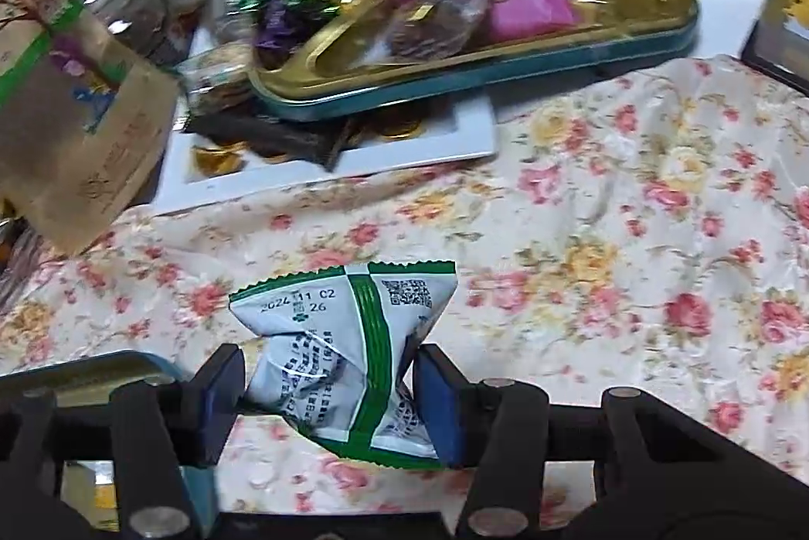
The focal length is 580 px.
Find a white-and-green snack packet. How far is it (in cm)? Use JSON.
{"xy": [341, 350], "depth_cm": 13.0}
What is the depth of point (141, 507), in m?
0.058
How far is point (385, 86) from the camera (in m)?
0.316
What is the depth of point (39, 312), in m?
0.369
